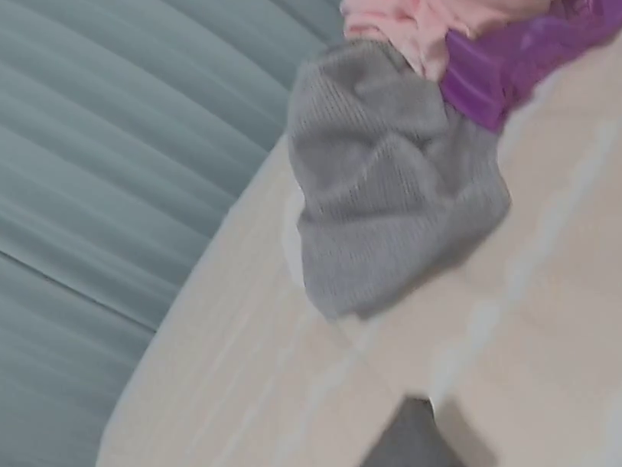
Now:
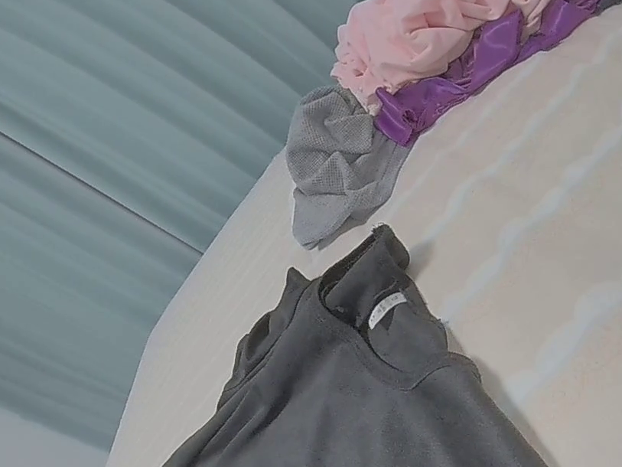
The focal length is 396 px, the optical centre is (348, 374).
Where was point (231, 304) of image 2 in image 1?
[203, 409]
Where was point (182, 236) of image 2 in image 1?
[131, 313]
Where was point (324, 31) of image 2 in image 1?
[274, 69]
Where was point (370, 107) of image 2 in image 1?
[429, 66]
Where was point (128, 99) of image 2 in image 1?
[60, 160]
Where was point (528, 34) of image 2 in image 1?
out of view
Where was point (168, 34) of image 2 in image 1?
[101, 83]
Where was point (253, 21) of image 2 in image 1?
[195, 63]
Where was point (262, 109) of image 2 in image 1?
[210, 161]
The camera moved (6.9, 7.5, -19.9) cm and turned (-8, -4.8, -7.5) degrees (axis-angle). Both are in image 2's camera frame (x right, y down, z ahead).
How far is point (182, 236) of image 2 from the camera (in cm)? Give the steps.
In image 1: (131, 313)
Lens distortion: too large to triangulate
Estimated depth ≈ 157.9 cm
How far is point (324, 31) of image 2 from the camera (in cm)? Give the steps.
In image 1: (274, 69)
Lens distortion: too large to triangulate
Estimated depth ≈ 114.3 cm
